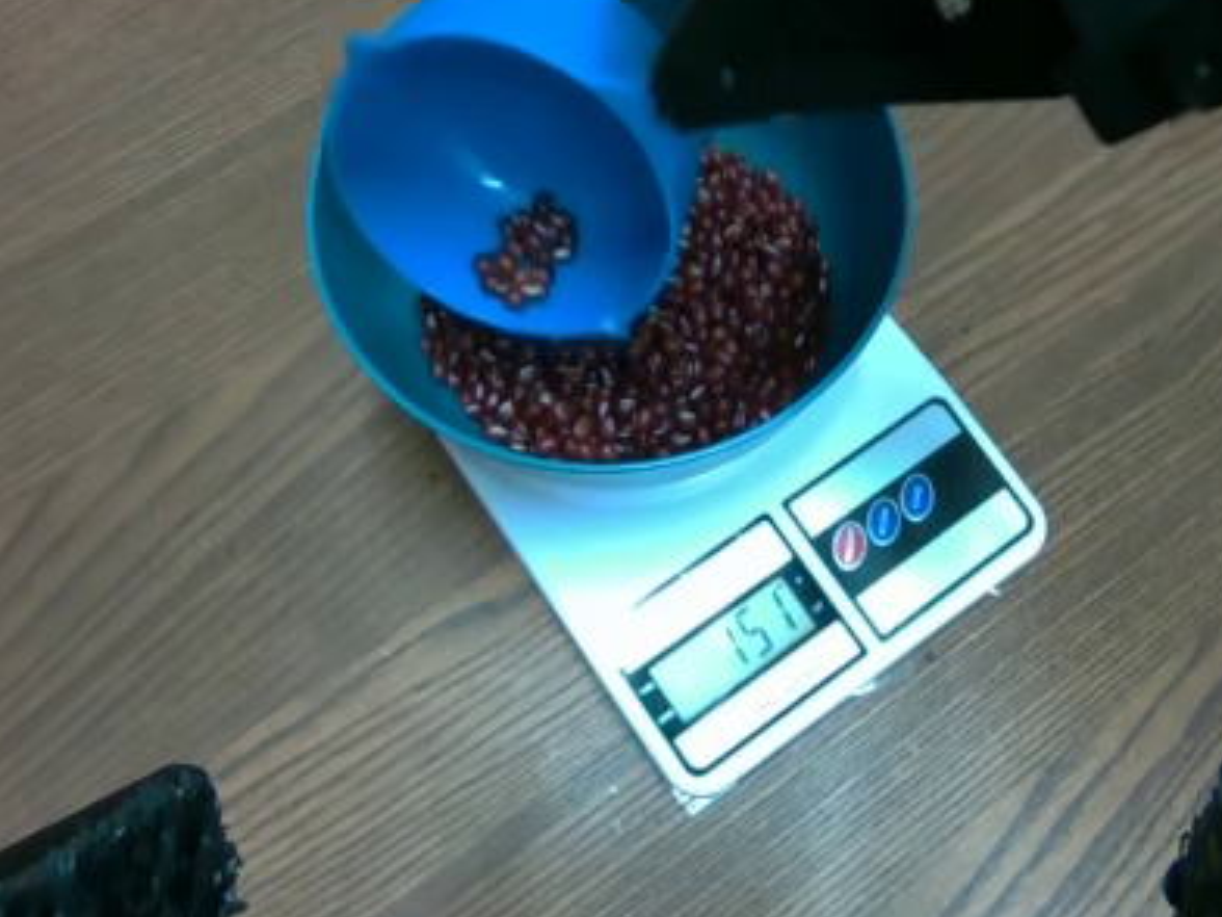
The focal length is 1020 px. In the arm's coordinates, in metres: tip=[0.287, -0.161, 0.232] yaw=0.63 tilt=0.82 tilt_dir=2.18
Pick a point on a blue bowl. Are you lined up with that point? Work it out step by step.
Blue bowl: pixel (874, 232)
Where the gripper would land, going straight down: (703, 847)
Offset right in the picture ≈ 0.047 m
Offset up in the picture ≈ 0.171 m
Picture right, in the arm's axes = (cos(yaw), sin(yaw)) = (cos(0.63), sin(0.63)) = (0.808, 0.589)
Picture up, in the arm's axes = (-sin(yaw), cos(yaw)) = (-0.589, 0.808)
Move = offset right × picture right + offset up × picture up = 0.047 × (0.808, 0.589) + 0.171 × (-0.589, 0.808) = (-0.063, 0.166) m
New position = tip + move = (0.287, -0.161) + (-0.063, 0.166) = (0.224, 0.005) m
Length of the move = √((-0.063)² + 0.166²) = 0.178 m
Lined up (within 0.02 m)? 0.178 ≥ 0.02, so no
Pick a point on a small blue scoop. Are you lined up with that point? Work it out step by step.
Small blue scoop: pixel (503, 151)
Where the gripper would land, going straight down: (703, 847)
Offset right in the picture ≈ -0.051 m
Offset up in the picture ≈ 0.155 m
Picture right, in the arm's axes = (cos(yaw), sin(yaw)) = (cos(0.63), sin(0.63)) = (0.808, 0.589)
Picture up, in the arm's axes = (-sin(yaw), cos(yaw)) = (-0.589, 0.808)
Move = offset right × picture right + offset up × picture up = -0.051 × (0.808, 0.589) + 0.155 × (-0.589, 0.808) = (-0.133, 0.095) m
New position = tip + move = (0.287, -0.161) + (-0.133, 0.095) = (0.154, -0.066) m
Length of the move = √((-0.133)² + 0.095²) = 0.163 m
Lined up (within 0.02 m)? 0.163 ≥ 0.02, so no
